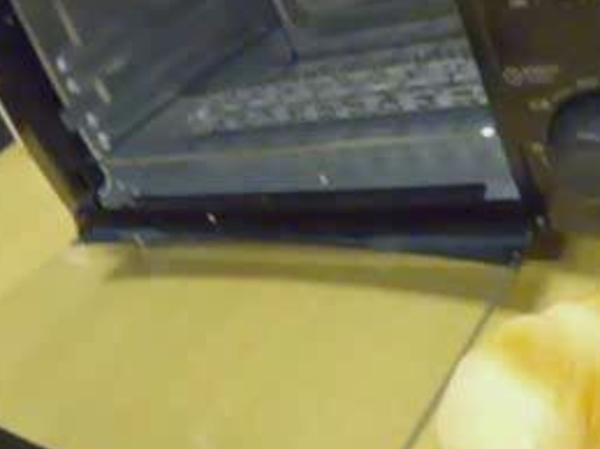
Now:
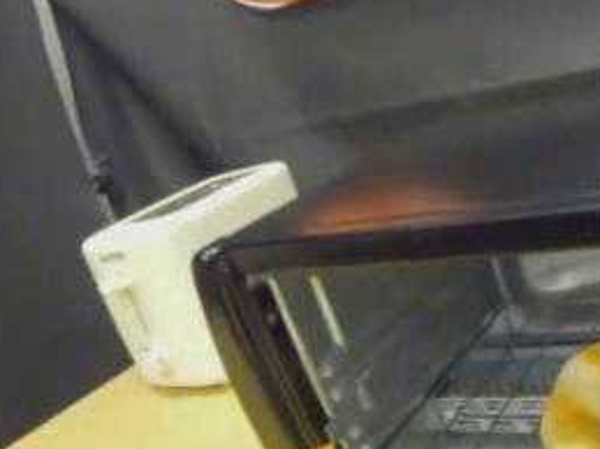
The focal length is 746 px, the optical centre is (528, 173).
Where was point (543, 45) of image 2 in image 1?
out of view
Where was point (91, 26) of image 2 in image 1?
out of view
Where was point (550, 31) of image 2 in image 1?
out of view
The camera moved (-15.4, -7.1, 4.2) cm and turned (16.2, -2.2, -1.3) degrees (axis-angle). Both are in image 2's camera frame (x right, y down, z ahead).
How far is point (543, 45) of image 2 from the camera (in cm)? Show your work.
In image 1: out of view, so can't triangulate
Estimated depth ≈ 75.0 cm
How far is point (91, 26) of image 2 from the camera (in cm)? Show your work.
In image 1: out of view, so can't triangulate
Estimated depth ≈ 93.0 cm
